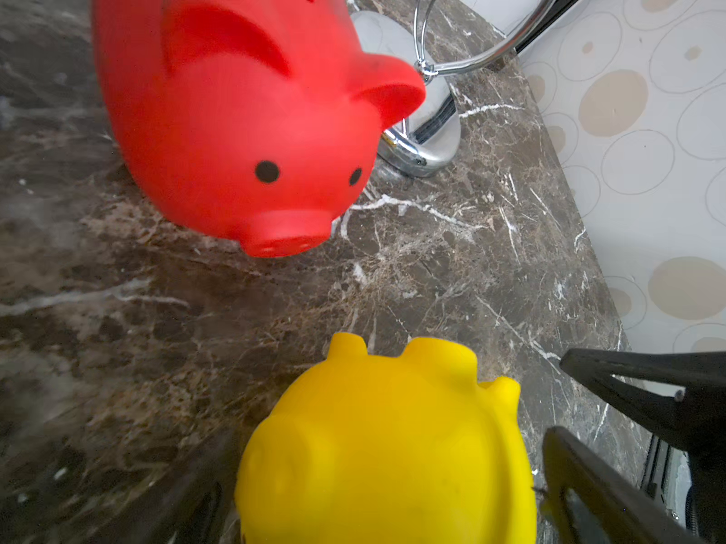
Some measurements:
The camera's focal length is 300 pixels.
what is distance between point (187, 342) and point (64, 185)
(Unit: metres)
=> 0.079 meters
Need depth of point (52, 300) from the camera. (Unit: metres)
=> 0.126 meters
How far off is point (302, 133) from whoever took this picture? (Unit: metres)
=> 0.099 meters
